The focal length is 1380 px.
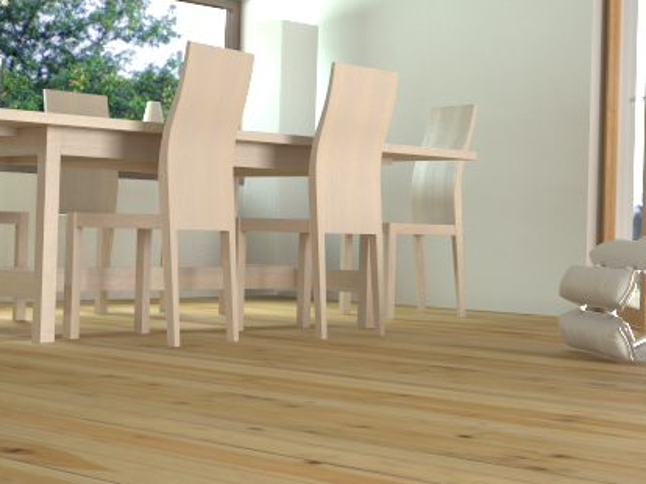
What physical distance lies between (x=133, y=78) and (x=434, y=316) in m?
2.49

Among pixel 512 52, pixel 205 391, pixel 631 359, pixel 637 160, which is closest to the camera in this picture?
pixel 205 391

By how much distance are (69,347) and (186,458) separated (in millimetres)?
2181

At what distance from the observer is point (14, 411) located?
302 centimetres

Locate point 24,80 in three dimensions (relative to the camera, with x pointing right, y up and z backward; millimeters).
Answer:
(-1582, 862, -7502)

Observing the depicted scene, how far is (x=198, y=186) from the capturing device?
15.8 ft

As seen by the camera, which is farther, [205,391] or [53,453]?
[205,391]

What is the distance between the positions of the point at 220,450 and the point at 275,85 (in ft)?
17.3

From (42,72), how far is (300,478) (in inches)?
223

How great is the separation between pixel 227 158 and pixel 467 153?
137cm

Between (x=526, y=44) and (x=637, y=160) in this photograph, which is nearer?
(x=637, y=160)

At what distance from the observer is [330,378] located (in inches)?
149

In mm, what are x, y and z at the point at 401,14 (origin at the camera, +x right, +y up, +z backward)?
(435, 1252, -7588)

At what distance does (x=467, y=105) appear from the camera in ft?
21.6

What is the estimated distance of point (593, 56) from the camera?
6.71 m

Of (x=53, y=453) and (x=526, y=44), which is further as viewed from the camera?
(x=526, y=44)

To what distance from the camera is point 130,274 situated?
549cm

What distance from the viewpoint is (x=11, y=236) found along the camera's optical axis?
275 inches

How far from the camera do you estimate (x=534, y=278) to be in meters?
6.93

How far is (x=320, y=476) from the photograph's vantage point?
7.51 feet

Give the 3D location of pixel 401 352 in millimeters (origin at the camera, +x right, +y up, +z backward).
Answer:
(265, -367, -4626)

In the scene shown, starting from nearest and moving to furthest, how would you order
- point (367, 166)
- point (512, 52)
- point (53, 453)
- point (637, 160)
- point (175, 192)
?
1. point (53, 453)
2. point (175, 192)
3. point (367, 166)
4. point (637, 160)
5. point (512, 52)

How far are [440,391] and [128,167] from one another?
2.82m
